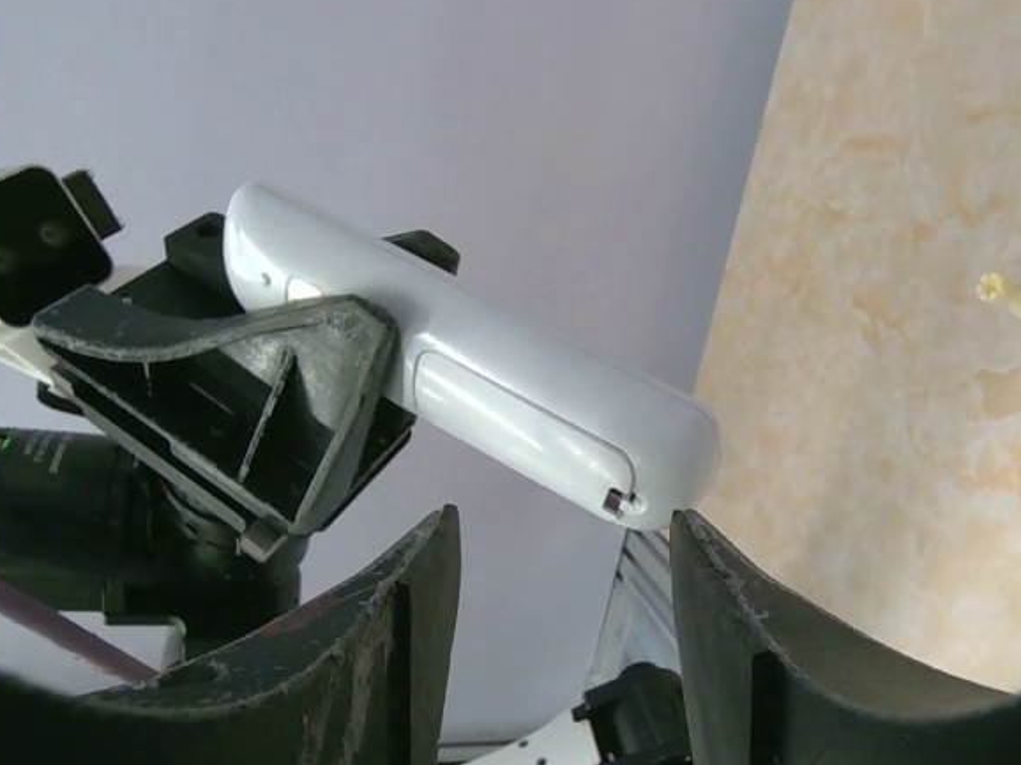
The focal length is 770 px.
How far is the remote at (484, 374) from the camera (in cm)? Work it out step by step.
Physical size ≈ 13.6 cm
Endpoints: (224, 242), (706, 487)
Apparent size = √((706 − 224)² + (487 − 242)²) = 541 px
Depth = focal length × physical size / apparent size = 770 × 13.6 / 541 = 19.4 cm
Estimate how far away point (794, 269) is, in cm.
60.5
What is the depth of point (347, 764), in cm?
7.2
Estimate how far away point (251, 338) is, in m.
0.197
